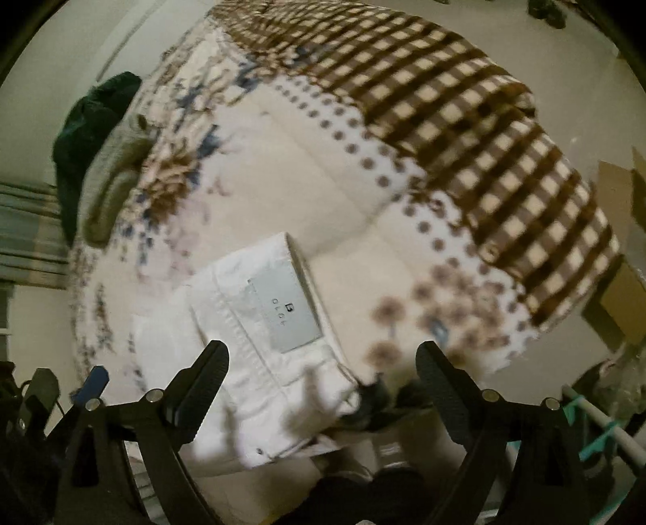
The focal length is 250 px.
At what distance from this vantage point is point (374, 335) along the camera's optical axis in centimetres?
20.6

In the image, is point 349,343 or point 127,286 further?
point 127,286

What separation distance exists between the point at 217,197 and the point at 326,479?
2.596 ft

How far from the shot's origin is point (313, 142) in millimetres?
216

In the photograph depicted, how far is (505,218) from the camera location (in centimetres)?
16.1

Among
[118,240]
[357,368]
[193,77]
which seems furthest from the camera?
[118,240]

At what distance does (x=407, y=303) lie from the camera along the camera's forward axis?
0.643ft

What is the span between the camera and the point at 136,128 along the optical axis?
0.399m

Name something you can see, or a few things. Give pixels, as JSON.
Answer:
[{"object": "white pants", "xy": [259, 343]}]

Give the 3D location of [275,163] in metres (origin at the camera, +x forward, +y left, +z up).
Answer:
(0.233, 0.044, 0.113)

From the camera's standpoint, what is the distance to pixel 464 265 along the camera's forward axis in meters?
0.178

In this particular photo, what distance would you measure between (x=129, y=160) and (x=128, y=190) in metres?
0.071

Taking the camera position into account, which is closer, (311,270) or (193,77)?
(311,270)

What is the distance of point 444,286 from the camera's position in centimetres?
18.4

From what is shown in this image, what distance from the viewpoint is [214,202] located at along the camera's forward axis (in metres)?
0.266

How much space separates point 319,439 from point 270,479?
75.3 centimetres

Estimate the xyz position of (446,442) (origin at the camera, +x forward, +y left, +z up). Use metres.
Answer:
(0.452, -0.312, -0.413)

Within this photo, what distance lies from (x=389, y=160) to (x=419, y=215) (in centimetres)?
5.4
